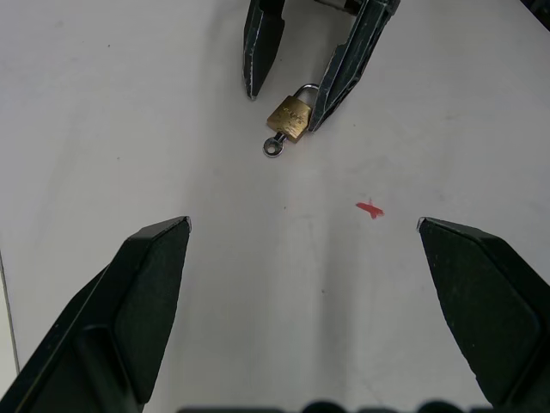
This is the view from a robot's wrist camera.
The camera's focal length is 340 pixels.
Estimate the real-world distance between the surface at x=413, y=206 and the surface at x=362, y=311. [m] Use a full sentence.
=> The actual distance between the surface at x=413, y=206 and the surface at x=362, y=311 is close to 0.060 metres.
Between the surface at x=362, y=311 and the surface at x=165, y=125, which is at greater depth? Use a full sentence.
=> Of the surface at x=362, y=311 and the surface at x=165, y=125, the more remote from the camera is the surface at x=165, y=125.
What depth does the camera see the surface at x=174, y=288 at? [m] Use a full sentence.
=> From the look of it, the surface at x=174, y=288 is 0.088 metres from the camera.
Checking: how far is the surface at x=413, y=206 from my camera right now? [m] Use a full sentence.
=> From the look of it, the surface at x=413, y=206 is 0.175 metres from the camera.
